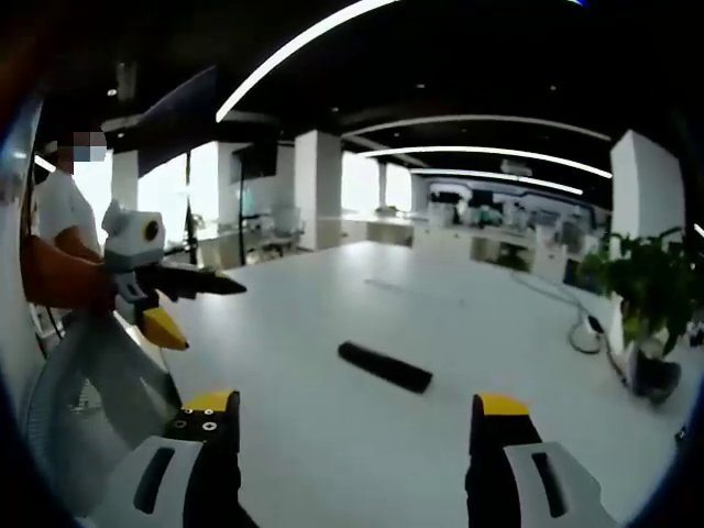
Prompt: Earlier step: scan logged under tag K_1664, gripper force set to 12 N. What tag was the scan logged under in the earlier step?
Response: K_1664

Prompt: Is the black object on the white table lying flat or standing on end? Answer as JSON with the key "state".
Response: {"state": "lying flat"}

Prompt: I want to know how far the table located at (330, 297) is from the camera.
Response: 57.9 cm

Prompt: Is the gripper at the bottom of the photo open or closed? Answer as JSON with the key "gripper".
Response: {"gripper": "open"}

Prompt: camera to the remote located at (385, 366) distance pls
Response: 31.9 cm

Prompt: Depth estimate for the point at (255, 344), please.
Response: 37.2 cm

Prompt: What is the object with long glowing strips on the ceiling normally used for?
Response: The strips are lights, used to light up the room.

